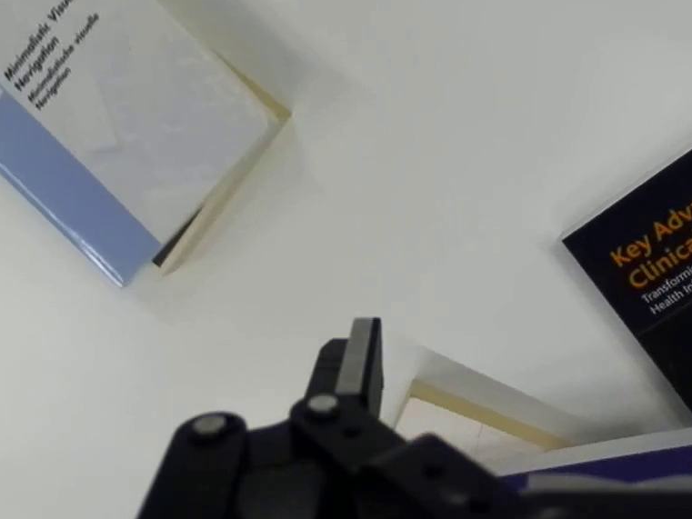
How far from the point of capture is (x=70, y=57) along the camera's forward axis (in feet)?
1.23

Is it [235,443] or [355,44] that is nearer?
[235,443]

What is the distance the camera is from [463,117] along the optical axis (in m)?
0.36

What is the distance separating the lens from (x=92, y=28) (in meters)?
0.37

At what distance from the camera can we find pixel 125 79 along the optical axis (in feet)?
1.22

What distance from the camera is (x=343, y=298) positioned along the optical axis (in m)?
0.40

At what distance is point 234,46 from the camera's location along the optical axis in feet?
1.26

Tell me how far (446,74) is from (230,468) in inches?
11.82

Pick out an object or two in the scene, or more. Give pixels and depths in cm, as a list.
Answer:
- blue book (635, 468): 34.1 cm

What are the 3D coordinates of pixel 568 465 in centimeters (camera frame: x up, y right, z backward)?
(-12.1, 13.1, -35.1)

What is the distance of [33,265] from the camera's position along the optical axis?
0.45 m

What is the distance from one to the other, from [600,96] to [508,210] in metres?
0.08

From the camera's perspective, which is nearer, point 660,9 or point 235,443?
point 235,443

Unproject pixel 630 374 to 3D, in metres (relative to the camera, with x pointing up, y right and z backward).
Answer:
(-0.071, 0.176, -0.365)

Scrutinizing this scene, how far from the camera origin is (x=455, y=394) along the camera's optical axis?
39.6cm

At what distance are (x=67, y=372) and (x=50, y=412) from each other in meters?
0.04

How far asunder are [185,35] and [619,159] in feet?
0.83
